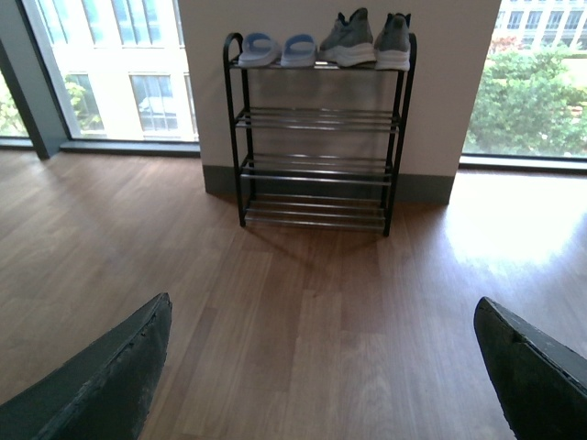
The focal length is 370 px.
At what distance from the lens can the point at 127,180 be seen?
61.91 inches

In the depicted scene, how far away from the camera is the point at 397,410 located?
73.2cm

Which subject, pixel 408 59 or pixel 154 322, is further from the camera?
pixel 408 59

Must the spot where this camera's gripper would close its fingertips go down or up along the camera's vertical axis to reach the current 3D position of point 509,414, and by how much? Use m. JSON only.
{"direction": "down", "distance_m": 0.023}

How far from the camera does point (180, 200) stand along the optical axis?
4.651 ft

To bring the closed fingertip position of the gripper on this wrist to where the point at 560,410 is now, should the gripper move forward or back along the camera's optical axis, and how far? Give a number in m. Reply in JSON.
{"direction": "back", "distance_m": 0.029}

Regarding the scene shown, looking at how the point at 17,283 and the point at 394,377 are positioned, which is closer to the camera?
the point at 394,377

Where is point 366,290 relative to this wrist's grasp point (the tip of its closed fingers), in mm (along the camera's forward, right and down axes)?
(912, 193, 160)

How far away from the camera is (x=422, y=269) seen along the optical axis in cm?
107.9

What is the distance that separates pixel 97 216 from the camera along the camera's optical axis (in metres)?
1.334

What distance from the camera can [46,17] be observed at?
5.044 feet

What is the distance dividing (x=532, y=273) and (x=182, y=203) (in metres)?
1.198

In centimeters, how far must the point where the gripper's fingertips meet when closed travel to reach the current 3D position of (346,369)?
77.4

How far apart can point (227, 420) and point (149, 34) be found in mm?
1526

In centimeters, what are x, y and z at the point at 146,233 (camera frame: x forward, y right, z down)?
(124.2, -50.3, 3.0)

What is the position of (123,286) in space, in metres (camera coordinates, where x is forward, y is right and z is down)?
(1.029, -0.482, 0.176)

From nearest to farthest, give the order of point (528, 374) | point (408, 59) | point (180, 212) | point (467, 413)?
point (528, 374) < point (467, 413) < point (408, 59) < point (180, 212)

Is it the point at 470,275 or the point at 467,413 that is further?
the point at 470,275

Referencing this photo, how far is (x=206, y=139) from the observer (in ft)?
4.287

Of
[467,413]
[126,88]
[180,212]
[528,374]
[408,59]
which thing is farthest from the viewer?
[126,88]

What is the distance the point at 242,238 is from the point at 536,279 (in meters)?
0.891

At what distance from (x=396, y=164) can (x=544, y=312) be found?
57.1cm

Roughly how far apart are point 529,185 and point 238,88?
4.021 feet

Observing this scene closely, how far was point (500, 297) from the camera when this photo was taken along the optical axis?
98.4cm

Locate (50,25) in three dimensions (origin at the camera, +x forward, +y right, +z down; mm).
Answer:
(1552, -1041, -855)

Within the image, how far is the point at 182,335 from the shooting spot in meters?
0.883

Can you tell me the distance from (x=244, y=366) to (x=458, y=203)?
1023 millimetres
